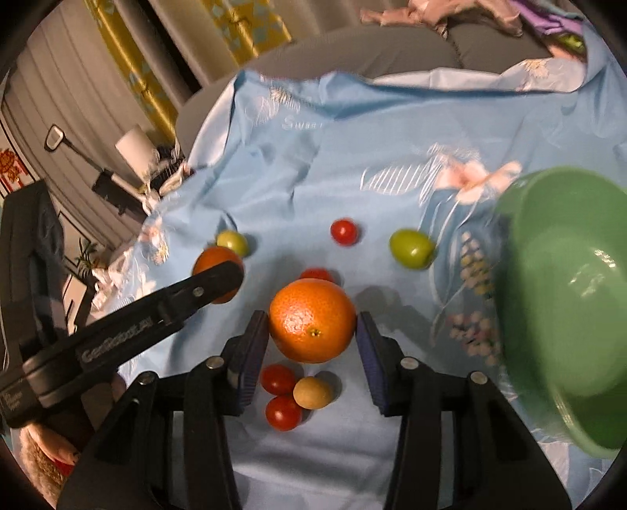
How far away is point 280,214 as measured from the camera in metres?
0.294

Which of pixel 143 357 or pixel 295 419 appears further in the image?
pixel 143 357

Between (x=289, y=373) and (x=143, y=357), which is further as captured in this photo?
(x=143, y=357)

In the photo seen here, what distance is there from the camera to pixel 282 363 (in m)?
0.191

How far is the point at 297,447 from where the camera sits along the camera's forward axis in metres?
0.136

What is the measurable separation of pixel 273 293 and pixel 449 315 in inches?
6.52

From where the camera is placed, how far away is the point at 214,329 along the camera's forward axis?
237 millimetres

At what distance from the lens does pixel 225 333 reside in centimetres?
23.0

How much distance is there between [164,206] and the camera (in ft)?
1.656

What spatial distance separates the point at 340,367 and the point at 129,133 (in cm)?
126.4

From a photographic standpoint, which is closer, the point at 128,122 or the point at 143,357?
the point at 143,357

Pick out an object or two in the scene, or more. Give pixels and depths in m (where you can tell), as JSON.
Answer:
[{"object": "green bowl", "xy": [564, 298]}, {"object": "grey sofa", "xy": [392, 51]}, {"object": "yellow fruit", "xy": [312, 393], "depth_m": 0.146}]

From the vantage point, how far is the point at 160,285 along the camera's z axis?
315 millimetres

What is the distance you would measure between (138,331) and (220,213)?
26.7 cm

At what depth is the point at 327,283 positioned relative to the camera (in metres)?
0.121

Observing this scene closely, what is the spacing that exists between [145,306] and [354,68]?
20.69 inches

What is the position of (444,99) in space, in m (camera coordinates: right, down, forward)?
(0.263, -0.317, 0.357)

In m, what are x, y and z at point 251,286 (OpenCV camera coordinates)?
(-0.070, 0.032, 0.259)
